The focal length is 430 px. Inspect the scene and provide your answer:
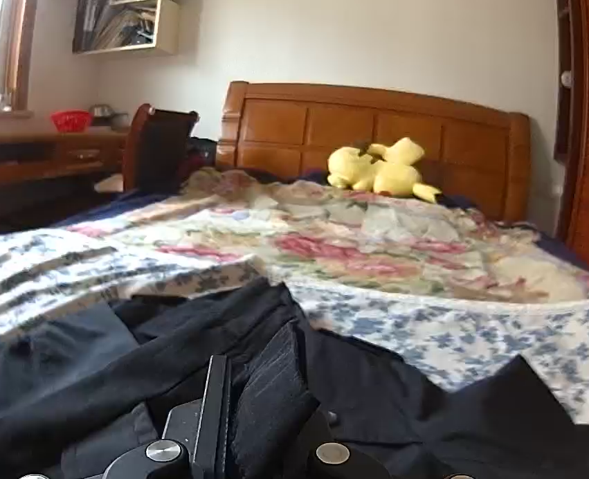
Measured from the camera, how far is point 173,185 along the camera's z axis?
5.226 feet

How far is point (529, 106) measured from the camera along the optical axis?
1.761 m

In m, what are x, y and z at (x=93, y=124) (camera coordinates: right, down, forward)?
(-1.070, -0.636, 2.068)

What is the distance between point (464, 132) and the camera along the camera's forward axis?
1.791 m

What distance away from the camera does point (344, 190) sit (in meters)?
1.679

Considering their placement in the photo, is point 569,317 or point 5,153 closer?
point 569,317

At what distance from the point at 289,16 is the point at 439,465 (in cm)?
210.1

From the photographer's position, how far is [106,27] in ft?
6.353

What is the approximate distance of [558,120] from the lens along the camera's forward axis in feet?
5.601

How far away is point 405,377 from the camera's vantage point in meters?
0.418

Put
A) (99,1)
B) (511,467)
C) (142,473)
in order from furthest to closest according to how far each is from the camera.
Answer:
(99,1) → (511,467) → (142,473)

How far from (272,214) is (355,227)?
11.10 inches

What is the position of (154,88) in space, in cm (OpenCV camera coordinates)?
(-75.3, -84.7, 216.4)

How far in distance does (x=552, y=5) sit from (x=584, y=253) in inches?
50.49

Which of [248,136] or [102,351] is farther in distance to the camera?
[248,136]

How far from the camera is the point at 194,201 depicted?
1.430 metres

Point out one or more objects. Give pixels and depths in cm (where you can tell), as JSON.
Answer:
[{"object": "pink floral blanket", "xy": [324, 235]}, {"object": "yellow plush toy", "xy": [378, 169], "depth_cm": 171.1}]
